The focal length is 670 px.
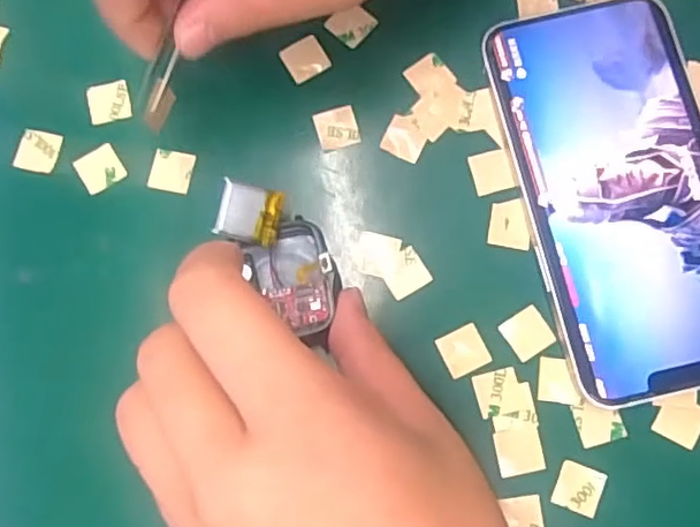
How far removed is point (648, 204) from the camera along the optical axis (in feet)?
0.757

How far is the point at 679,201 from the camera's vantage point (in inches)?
9.08

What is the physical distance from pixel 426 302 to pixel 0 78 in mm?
185

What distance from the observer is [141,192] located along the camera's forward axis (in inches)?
9.97

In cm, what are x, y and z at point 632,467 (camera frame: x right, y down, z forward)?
(9.6, 6.9, 22.0)

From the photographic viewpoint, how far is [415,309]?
0.776 feet

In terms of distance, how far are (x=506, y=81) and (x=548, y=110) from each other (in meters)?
0.019

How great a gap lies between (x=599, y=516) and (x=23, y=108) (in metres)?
0.256

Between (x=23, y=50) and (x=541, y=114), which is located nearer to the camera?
(x=541, y=114)

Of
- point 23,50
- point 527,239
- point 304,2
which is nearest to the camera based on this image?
point 304,2

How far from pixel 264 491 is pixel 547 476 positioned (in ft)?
0.367

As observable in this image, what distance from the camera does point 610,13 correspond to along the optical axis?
249 mm

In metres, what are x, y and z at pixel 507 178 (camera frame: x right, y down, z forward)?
(0.058, -0.031, 0.245)

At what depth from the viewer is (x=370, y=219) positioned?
0.246 meters

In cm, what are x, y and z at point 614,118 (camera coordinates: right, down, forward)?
(9.6, -5.2, 23.9)

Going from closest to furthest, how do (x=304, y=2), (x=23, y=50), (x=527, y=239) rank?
1. (x=304, y=2)
2. (x=527, y=239)
3. (x=23, y=50)

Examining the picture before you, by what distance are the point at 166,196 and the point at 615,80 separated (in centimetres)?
17.1

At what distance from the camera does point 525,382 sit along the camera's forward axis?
229 mm

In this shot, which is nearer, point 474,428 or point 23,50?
point 474,428

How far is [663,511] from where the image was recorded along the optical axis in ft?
0.716

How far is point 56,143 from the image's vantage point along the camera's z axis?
0.260 m

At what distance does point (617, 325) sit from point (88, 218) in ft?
0.629
